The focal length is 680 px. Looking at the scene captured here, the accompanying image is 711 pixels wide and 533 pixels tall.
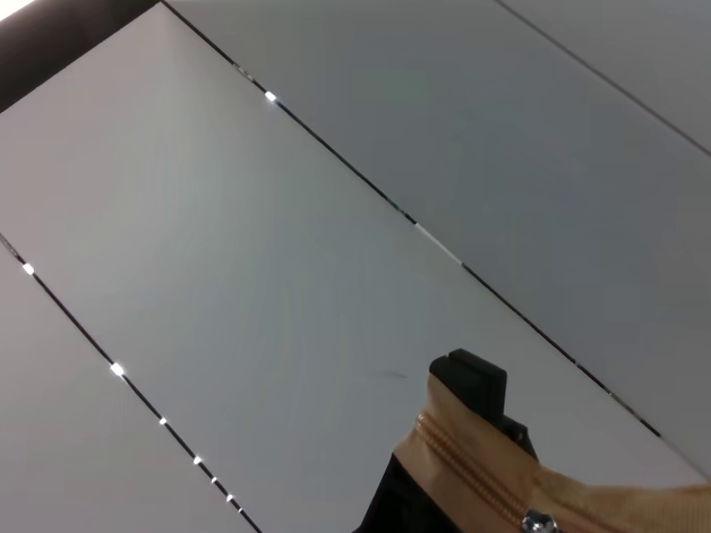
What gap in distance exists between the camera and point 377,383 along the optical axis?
851 millimetres

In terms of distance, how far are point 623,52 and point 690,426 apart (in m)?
0.46

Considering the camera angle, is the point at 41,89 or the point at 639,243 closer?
the point at 639,243

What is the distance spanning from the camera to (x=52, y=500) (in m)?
0.80

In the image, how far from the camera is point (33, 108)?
1038mm

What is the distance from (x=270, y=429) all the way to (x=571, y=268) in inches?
15.67

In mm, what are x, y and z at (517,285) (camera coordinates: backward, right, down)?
(-850, 202, 24)

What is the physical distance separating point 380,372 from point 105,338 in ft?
1.16

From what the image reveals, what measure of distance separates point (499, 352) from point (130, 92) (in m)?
0.67

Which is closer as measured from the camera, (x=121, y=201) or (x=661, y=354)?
(x=661, y=354)

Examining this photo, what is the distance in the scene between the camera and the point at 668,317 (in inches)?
26.53

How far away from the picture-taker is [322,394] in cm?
84.6

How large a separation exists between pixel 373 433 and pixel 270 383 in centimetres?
14.2

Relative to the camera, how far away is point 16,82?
8.555 ft

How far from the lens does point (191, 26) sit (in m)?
1.09

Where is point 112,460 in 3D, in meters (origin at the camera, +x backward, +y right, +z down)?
(-0.817, -0.286, 0.228)

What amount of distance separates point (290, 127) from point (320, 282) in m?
0.25

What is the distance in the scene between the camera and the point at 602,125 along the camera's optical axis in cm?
57.4

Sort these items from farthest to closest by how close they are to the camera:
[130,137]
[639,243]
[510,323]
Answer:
1. [130,137]
2. [510,323]
3. [639,243]

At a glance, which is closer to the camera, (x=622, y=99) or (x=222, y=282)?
(x=622, y=99)

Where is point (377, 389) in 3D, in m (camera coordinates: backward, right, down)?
(-0.847, 0.027, 0.153)

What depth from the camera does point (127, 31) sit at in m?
1.09

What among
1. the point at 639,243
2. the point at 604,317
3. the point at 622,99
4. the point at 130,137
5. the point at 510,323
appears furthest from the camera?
the point at 130,137
